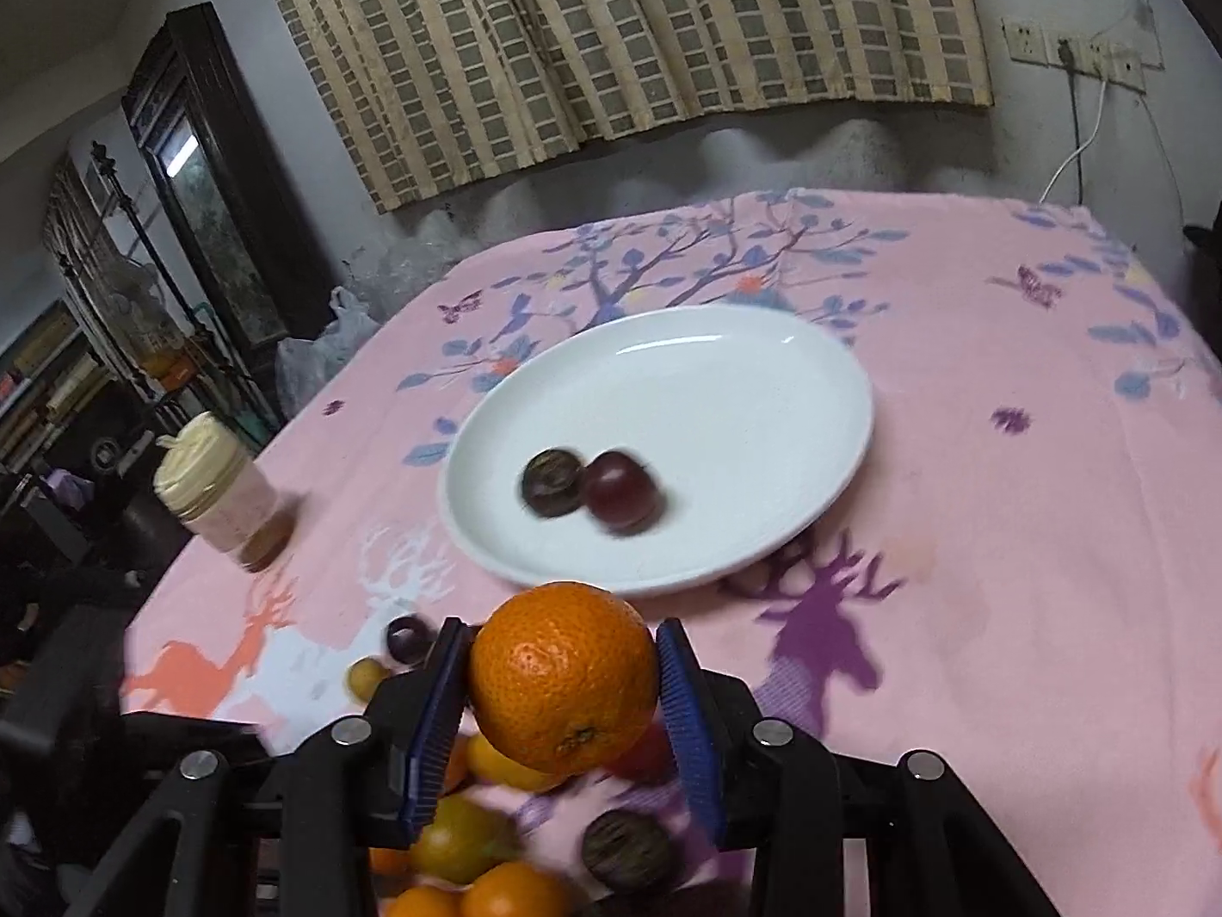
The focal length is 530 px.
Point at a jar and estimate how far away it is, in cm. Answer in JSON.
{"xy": [209, 480], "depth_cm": 34.1}
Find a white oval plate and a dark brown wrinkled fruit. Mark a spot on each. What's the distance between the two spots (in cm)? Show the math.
White oval plate: at (744, 411), depth ≈ 31.2 cm
Dark brown wrinkled fruit: at (549, 484), depth ≈ 29.6 cm
Offset across the image ≈ 12.8 cm
Depth offset = 31.2 − 29.6 = 1.6 cm
Total distance = √(offset across the image² + depth offset²) = √(12.8² + 1.6²) = 12.9 cm
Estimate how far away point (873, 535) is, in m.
0.223
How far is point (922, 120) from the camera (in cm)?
62.0
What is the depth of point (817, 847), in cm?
5.2
